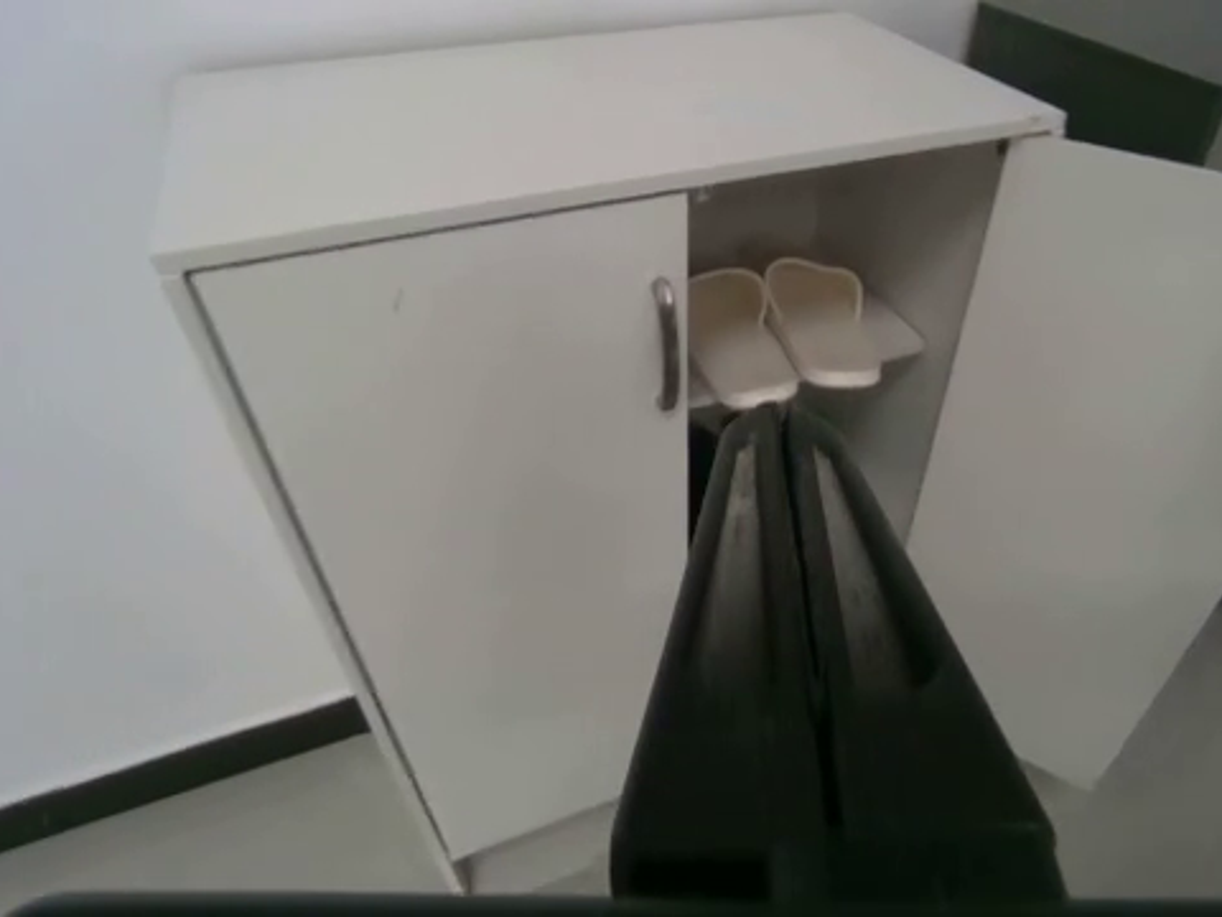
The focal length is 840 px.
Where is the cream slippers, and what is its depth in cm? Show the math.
Pixel: (808, 324)
Endpoints: (776, 330), (862, 317)
Span in the image = sqrt((862 - 776)^2 + (330 - 317)^2) = 87 px
Physical span: about 7.3 cm
Distance from the camera = focal length * physical span / span in the image = 840 * 7.3 / 87 = 70.5 cm
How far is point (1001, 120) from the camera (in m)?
0.485
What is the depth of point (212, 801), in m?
0.916
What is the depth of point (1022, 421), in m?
0.623
